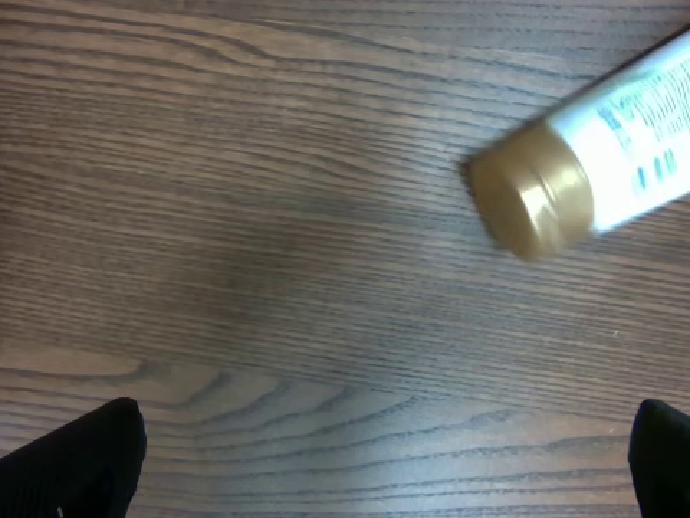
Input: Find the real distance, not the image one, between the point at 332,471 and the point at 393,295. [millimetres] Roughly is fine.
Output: 98 mm
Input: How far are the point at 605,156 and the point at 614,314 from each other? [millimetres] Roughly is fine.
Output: 88 mm
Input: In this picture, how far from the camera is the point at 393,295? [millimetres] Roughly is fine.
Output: 222 mm
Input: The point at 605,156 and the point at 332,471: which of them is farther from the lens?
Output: the point at 332,471
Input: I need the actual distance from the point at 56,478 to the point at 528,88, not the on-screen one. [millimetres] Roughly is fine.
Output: 209 mm
